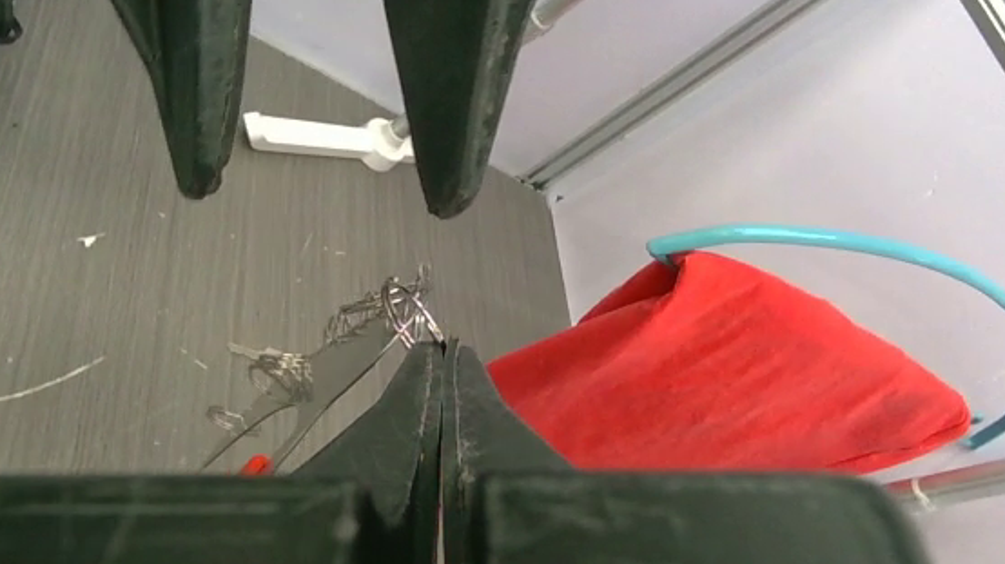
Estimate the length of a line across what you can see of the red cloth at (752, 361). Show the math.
Actual size ≈ 29.5 cm
Edges: (501, 358), (918, 364)
Size in the image = √((918 − 501)² + (364 − 358)²) = 417 px
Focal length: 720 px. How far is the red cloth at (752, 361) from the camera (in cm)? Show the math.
Depth = focal length × actual size ÷ size in the image = 720 × 29.5 ÷ 417 = 50.9 cm
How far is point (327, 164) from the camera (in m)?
0.773
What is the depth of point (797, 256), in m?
0.781
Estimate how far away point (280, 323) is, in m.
0.635
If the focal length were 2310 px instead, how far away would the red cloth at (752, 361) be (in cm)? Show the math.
Depth = focal length × actual size ÷ size in the image = 2310 × 29.5 ÷ 417 = 163.4 cm
